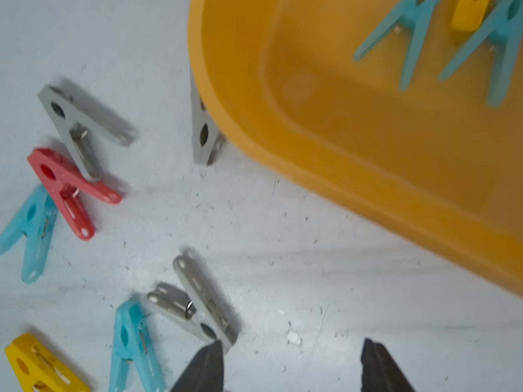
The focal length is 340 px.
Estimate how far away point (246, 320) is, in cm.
19.7
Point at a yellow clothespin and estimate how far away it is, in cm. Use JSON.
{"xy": [46, 378], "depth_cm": 20.3}
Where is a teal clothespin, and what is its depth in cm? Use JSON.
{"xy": [410, 15], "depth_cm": 16.7}
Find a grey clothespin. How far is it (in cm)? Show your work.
Location: (190, 307)
Edges: (172, 286), (236, 335)
Span in the image = sqrt((236 - 172)**2 + (335 - 286)**2) = 81 px
True span ~ 4.7 cm
Depth = focal length * true span / span in the image = 340 * 4.7 / 81 = 19.7 cm
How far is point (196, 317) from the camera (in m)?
0.196
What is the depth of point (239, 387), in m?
0.199
